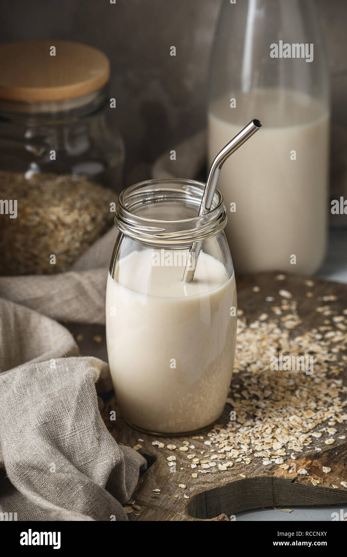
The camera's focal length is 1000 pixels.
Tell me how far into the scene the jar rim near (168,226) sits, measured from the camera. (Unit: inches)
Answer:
The camera is 21.0 in from the jar rim near (168,226).
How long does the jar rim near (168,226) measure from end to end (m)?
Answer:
around 0.060 m
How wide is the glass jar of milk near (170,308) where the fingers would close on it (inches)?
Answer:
Around 2.8 in across.
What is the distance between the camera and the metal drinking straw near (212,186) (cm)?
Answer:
About 53.6 cm.
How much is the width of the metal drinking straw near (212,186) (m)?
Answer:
That'd be about 0.005 m.
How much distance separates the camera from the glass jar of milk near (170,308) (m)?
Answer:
It's roughly 0.538 m from the lens.
